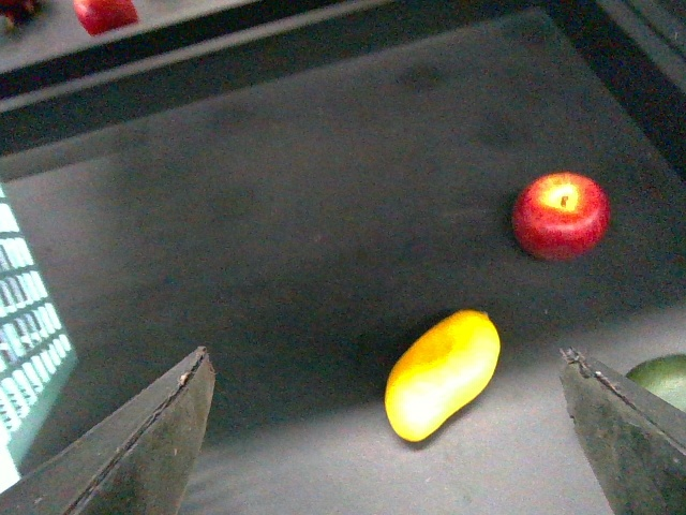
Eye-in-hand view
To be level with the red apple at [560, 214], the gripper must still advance 10.8 inches.
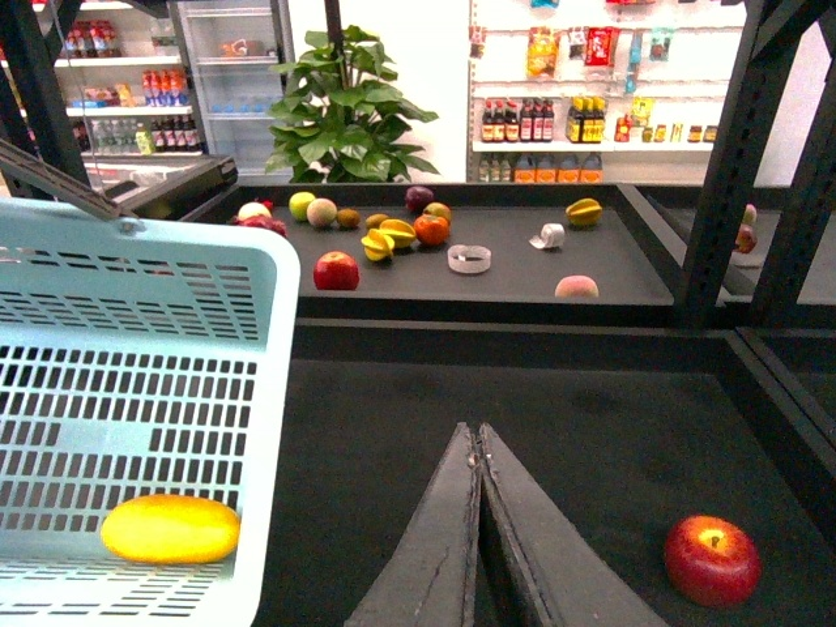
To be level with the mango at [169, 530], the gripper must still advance 8.2 inches.
